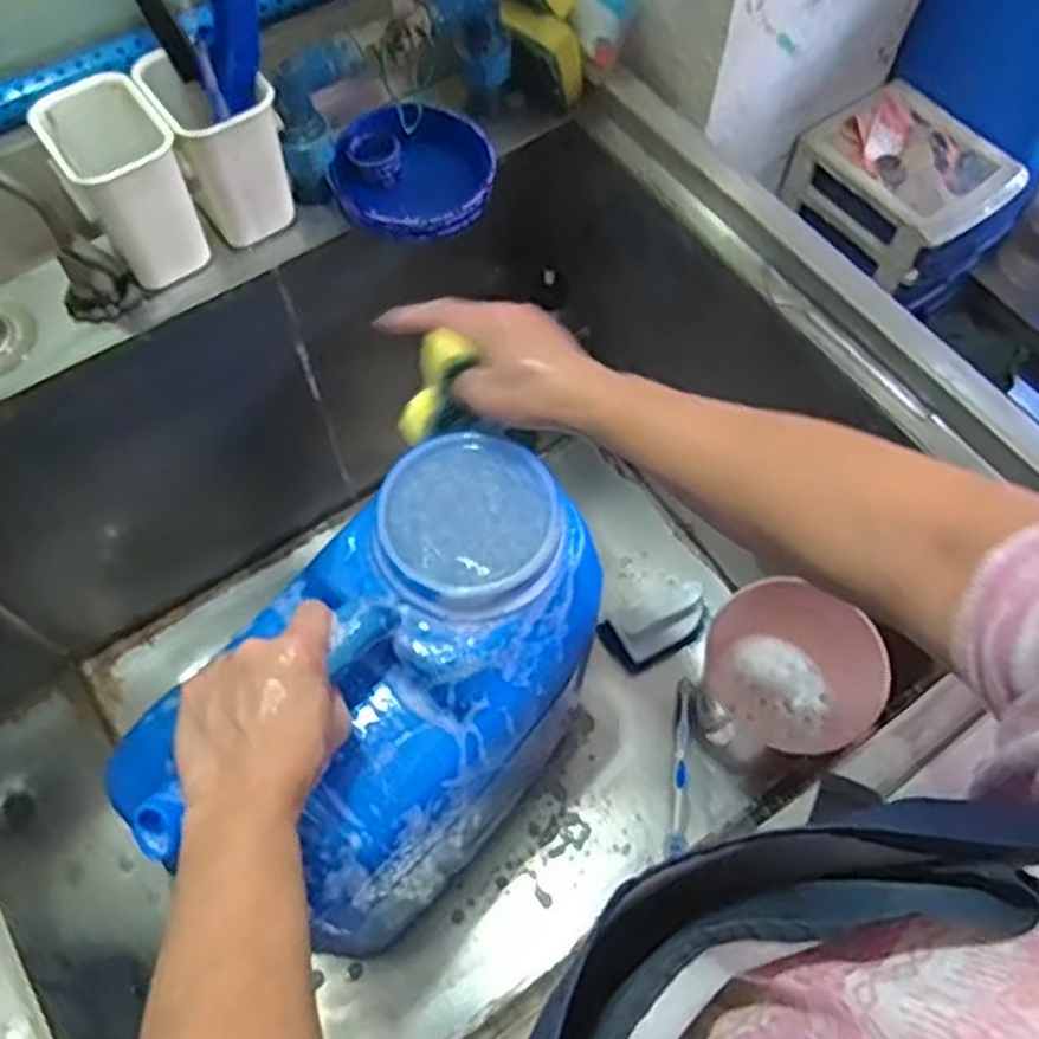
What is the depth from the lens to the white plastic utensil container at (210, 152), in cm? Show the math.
Opposite edges: (160, 49), (260, 242)
Real span parallel to the image plane ≈ 15.6 cm
Span in pixels = √((260 - 160)² + (242 - 49)²) = 217 px
Focal length ≈ 900 px
Depth = focal length · real span / span in pixels = 900 · 15.6 / 217 = 64.7 cm
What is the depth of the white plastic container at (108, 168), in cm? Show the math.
Opposite edges: (73, 83), (184, 279)
Real span parallel to the image plane ≈ 15.5 cm
Span in pixels = √((184 - 73)² + (279 - 83)²) = 225 px
Depth = focal length · real span / span in pixels = 900 · 15.5 / 225 = 62.0 cm
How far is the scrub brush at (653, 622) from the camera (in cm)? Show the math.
Opposite edges: (604, 647), (702, 590)
Real span parallel to the image plane ≈ 11.6 cm
Span in pixels = √((702 - 604)² + (647 - 590)²) = 113 px
Depth = focal length · real span / span in pixels = 900 · 11.6 / 113 = 92.4 cm
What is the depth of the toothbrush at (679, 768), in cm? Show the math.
Opposite edges: (681, 680), (675, 856)
Real span parallel to the image plane ≈ 17.1 cm
Span in pixels = √((681 - 675)² + (856 - 680)²) = 176 px
Depth = focal length · real span / span in pixels = 900 · 17.1 / 176 = 87.4 cm
